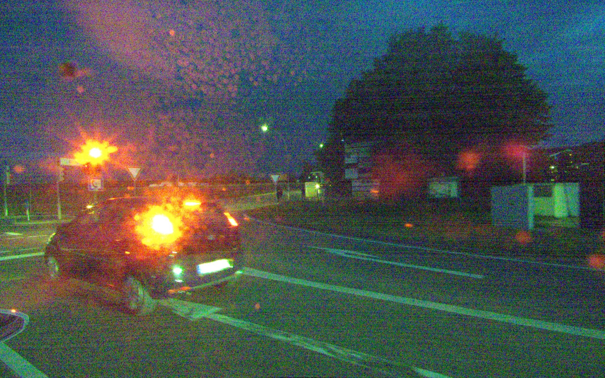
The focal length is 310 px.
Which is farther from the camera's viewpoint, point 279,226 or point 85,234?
point 279,226

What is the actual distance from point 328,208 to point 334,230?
9818mm

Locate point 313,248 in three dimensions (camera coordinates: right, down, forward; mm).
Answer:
(284, 1464, 8748)

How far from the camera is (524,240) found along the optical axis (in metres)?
9.17

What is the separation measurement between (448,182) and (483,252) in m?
14.1

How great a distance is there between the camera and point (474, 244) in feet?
28.3

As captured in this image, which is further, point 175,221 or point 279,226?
point 279,226

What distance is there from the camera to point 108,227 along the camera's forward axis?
4456mm

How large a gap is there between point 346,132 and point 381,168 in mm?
7644

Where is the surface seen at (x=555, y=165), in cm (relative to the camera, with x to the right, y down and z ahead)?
(2425, -270, 2968)

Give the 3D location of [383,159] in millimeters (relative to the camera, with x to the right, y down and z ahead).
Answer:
(5885, -2447, 22471)

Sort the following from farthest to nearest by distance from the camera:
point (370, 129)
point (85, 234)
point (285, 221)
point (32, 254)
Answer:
point (370, 129), point (285, 221), point (32, 254), point (85, 234)

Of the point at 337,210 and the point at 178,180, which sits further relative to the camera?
the point at 178,180

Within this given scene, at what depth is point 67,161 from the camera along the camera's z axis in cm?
1951

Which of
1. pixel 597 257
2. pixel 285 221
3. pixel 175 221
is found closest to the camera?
pixel 175 221

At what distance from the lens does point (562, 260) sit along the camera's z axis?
695 cm

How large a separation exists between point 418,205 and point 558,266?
1370cm

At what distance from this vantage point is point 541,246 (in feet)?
26.2

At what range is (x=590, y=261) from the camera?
666 centimetres

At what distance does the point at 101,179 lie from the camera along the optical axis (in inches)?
561

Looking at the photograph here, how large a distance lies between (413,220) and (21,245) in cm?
1551

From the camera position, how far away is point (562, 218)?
16.2 meters

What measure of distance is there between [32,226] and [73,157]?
17.9ft
